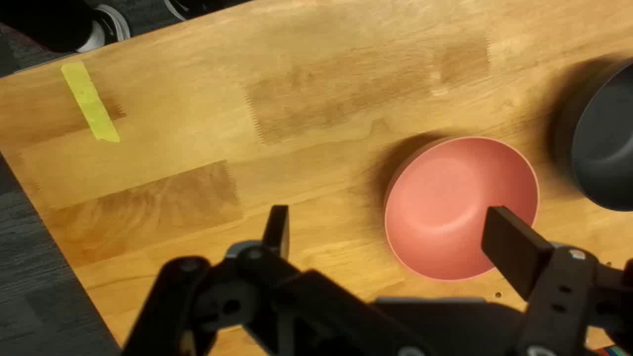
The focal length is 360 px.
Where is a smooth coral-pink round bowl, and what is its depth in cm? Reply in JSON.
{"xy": [449, 198], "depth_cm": 45.3}
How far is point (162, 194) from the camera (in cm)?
42.9
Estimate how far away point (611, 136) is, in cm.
44.6
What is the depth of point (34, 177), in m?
0.412
